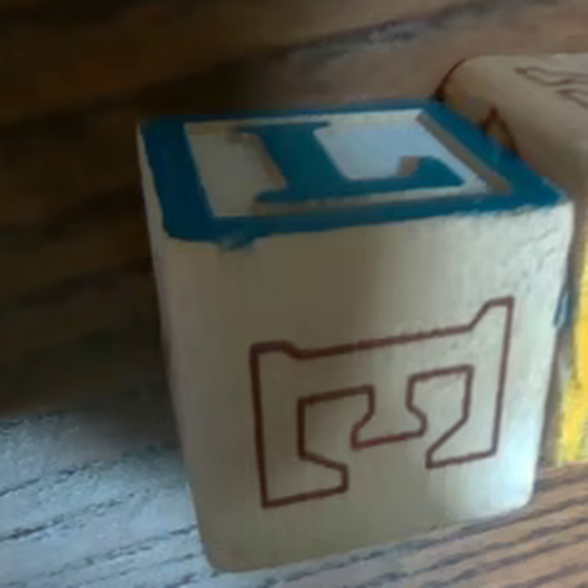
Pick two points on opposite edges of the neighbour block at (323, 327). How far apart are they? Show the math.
Physical span ≈ 2.9 cm
Endpoints: (168, 348), (559, 296)
Span in pixels = √((559 - 168)² + (348 - 296)²) = 394 px
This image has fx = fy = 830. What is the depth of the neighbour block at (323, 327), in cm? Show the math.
Distance = focal length · physical span / span in pixels = 830 · 2.9 / 394 = 6.1 cm
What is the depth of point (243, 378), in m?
0.058
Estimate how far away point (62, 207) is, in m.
0.078
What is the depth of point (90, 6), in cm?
7.0
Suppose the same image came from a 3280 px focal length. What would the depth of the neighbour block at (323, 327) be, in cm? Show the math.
Distance = focal length · physical span / span in pixels = 3280 · 2.9 / 394 = 24.1 cm
